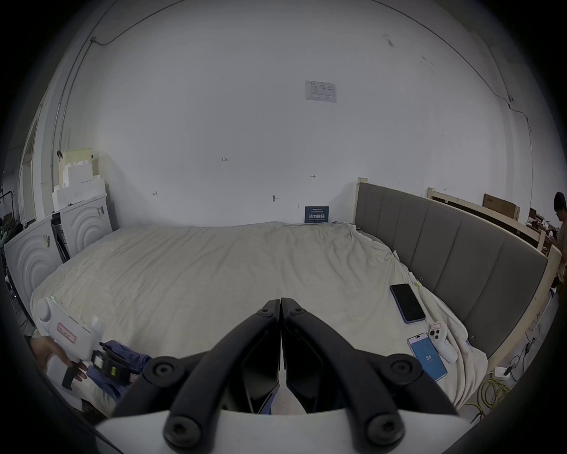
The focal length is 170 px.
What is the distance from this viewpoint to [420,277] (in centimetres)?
45.8

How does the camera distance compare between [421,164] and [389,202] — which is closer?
[389,202]

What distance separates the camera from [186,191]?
1.119m

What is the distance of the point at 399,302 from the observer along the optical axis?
41.3cm

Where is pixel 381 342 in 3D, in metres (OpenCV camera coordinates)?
(0.248, 0.290, 0.311)

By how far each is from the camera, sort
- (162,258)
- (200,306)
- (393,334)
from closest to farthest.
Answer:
(393,334), (200,306), (162,258)

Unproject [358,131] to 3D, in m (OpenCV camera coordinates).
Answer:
(0.545, -0.700, 1.027)

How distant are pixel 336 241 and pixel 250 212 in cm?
65.0

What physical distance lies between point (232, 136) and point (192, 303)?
1.035m

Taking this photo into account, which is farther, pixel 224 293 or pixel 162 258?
pixel 162 258

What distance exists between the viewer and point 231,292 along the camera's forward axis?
0.509 metres

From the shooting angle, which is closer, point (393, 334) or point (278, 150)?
point (393, 334)

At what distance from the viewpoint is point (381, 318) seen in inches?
14.93

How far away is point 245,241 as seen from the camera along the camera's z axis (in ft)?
2.914

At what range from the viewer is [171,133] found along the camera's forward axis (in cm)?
95.7

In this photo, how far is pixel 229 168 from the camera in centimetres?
108.8

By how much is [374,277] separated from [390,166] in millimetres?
1017

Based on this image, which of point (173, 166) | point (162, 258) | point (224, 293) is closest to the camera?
point (224, 293)

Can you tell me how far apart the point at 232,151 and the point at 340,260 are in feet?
3.167

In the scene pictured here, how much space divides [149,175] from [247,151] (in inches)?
33.77

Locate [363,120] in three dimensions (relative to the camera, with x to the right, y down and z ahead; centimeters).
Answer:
(59.6, -79.7, 99.5)

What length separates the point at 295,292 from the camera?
516 millimetres

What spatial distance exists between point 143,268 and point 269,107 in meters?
1.200
